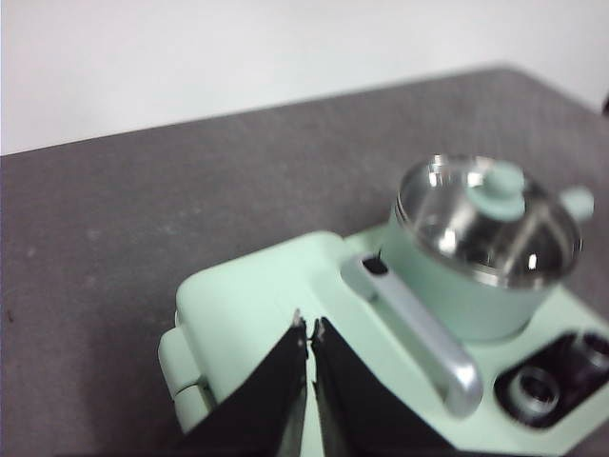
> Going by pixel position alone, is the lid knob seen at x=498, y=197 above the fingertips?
yes
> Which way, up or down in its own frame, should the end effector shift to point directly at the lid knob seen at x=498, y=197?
down
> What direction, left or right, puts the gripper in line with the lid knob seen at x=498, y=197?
right
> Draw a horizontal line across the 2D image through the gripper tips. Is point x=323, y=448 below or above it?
below
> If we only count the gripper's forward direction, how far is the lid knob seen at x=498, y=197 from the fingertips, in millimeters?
238
